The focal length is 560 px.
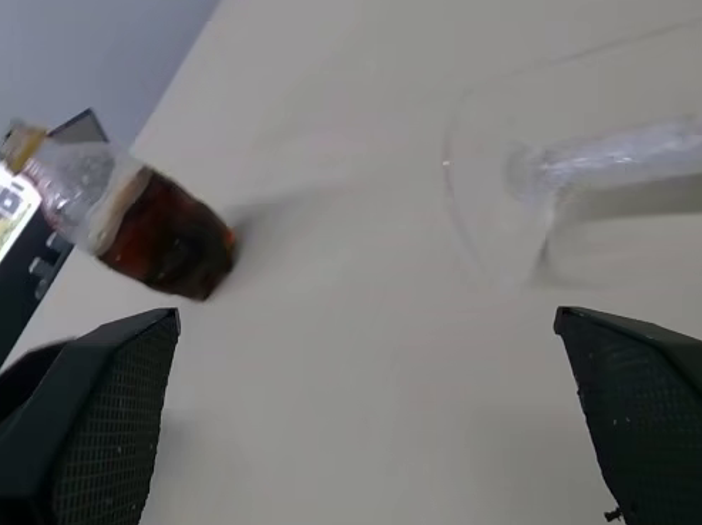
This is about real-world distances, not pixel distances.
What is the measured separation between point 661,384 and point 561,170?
0.476ft

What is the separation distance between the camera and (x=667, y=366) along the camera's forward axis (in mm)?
74

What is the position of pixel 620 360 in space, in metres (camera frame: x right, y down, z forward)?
(0.040, 0.015, 0.085)

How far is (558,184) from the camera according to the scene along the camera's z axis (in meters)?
0.217

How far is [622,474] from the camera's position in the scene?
0.084 metres

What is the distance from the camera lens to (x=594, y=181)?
0.660 ft

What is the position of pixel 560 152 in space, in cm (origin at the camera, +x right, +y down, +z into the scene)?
(7.5, -3.9, 20.7)

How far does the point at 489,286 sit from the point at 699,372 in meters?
0.154

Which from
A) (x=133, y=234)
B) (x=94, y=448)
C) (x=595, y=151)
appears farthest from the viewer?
(x=133, y=234)

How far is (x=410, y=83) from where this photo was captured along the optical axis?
340mm

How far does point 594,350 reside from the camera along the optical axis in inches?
3.68

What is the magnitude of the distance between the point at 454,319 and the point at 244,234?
19.9 centimetres

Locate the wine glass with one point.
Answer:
(603,174)

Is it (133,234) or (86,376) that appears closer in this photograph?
(86,376)

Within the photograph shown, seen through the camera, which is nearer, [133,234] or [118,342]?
[118,342]

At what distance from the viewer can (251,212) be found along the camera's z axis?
1.292 feet

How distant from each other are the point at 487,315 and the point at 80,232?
0.231 m

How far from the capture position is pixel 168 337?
96 millimetres
